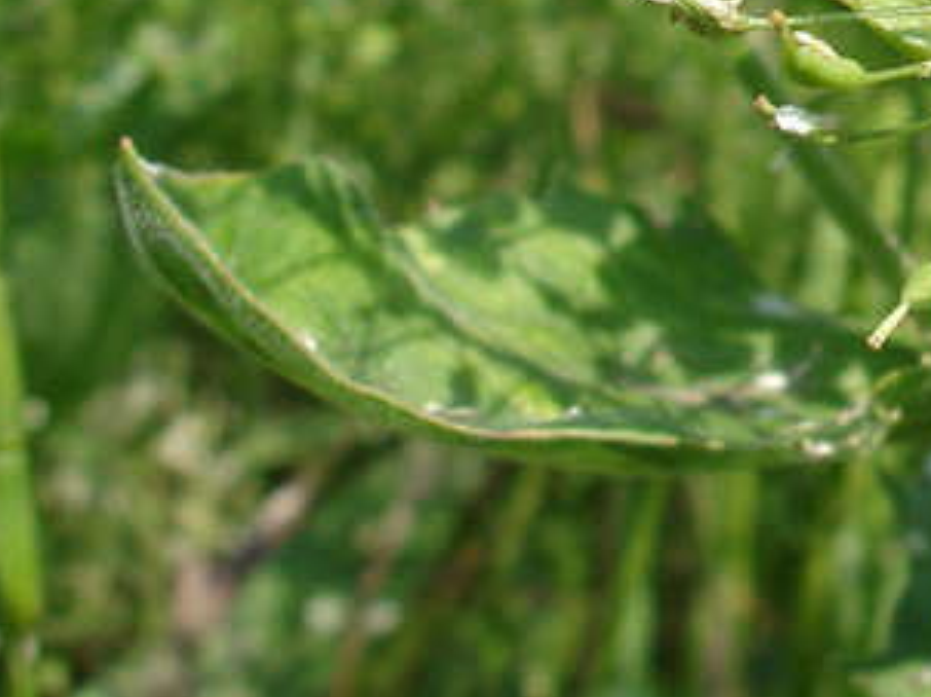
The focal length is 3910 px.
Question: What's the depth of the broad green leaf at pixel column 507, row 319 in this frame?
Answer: ~6.3 inches.

